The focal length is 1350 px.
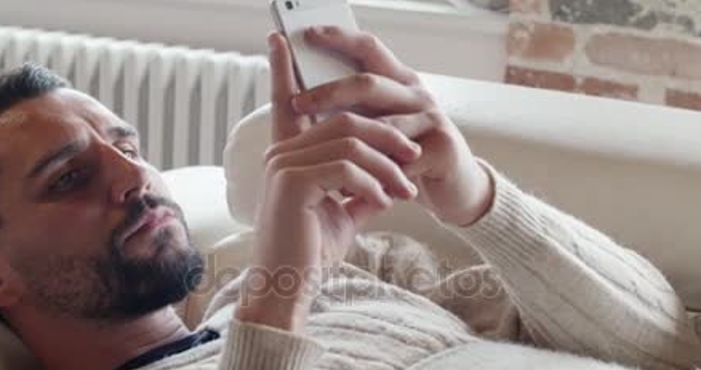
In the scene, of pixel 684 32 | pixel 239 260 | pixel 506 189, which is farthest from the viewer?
pixel 684 32

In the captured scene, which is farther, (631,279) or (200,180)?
(200,180)

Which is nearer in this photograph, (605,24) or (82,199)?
(82,199)

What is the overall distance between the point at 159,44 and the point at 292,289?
4.85ft

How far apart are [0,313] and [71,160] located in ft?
0.61

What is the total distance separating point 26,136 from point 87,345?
0.76ft

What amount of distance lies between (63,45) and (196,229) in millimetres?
1008

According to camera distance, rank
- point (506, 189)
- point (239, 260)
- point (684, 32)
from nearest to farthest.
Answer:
point (506, 189)
point (239, 260)
point (684, 32)

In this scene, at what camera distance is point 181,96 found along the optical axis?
2.49 m

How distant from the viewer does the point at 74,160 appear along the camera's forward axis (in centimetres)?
142

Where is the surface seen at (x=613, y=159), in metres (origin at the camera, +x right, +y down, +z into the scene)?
(0.28, -0.03, 1.46)

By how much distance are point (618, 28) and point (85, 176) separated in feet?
3.57

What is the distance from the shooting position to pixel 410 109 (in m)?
1.24

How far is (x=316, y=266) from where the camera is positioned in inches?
47.3

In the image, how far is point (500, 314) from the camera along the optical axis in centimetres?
148

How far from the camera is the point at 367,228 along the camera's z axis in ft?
5.17

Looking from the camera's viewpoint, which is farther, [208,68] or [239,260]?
[208,68]

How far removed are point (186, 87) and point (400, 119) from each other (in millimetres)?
1283

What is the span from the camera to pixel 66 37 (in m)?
2.55

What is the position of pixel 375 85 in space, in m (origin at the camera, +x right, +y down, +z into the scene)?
(0.02, -0.09, 1.19)

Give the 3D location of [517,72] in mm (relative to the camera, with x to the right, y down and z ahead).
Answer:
(287, -192, 2319)

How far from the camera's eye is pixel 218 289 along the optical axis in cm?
161

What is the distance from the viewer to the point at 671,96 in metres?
2.20
